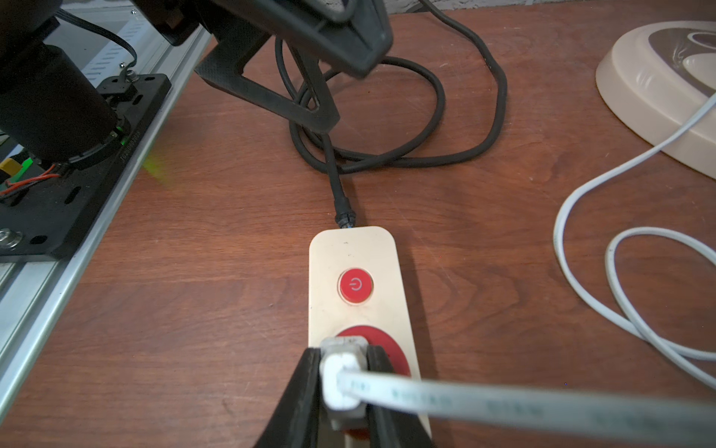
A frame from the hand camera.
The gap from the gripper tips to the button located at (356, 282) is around 0.033 m.
